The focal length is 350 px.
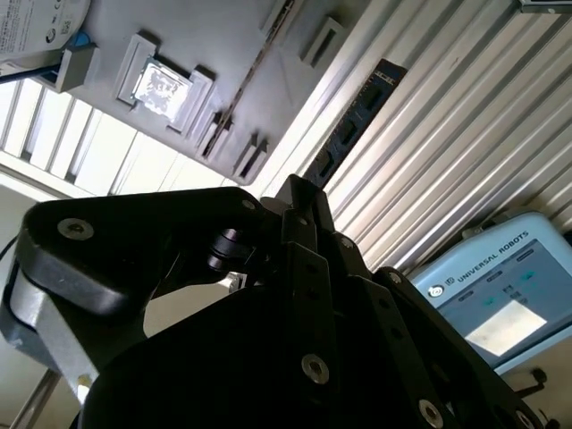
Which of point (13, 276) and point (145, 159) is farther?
point (145, 159)

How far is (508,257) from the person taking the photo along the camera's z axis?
0.350 meters

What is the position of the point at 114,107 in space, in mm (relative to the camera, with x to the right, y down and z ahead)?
(-140, -87, 289)

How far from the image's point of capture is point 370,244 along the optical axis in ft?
1.252

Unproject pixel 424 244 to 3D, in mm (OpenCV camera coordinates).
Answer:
(153, 33, 384)

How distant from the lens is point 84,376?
0.211 ft

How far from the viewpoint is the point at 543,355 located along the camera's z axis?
5.665 feet

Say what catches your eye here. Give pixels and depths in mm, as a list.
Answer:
- ram (357, 121): 142 mm

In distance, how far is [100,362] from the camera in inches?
2.49

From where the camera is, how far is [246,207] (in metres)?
0.107

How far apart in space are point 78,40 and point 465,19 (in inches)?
11.55

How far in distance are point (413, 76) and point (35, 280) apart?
0.302 metres

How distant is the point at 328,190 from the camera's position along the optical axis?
0.344 metres

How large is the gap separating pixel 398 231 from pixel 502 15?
20.6 centimetres

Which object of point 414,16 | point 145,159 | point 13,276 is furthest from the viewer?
point 145,159

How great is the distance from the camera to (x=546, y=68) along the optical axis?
0.295 m

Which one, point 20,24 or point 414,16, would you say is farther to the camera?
point 414,16
